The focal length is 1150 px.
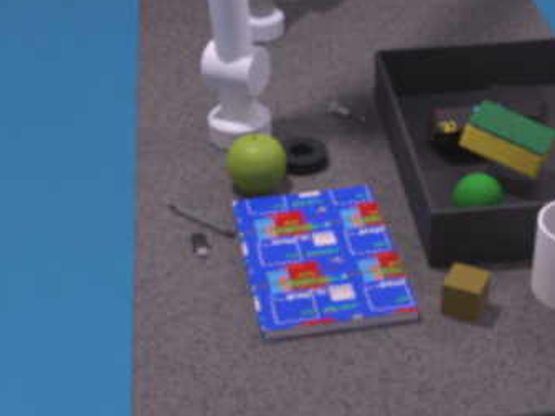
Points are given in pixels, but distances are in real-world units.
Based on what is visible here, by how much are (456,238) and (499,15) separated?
0.673 metres

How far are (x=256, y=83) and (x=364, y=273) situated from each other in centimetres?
33.7

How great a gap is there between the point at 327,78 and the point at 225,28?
285 millimetres

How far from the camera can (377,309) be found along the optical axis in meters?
1.208

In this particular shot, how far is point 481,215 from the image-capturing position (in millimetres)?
1252

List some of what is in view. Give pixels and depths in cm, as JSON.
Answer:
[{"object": "book", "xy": [321, 263], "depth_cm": 128.0}, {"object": "sponge", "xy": [509, 139], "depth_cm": 135.1}, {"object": "ball", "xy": [478, 192], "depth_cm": 131.8}]

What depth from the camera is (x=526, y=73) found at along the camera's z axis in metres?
1.610

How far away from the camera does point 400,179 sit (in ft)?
4.727

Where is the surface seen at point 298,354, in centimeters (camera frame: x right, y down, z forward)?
(2.1, 15.0, 117.7)

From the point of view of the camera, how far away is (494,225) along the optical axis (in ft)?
4.137

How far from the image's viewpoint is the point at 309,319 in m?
1.200

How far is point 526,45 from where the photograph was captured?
1585 millimetres

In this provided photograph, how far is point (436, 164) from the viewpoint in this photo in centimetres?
146.3

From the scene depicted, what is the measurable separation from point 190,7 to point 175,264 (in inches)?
27.70

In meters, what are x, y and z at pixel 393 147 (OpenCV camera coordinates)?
(0.150, -0.077, 1.475)
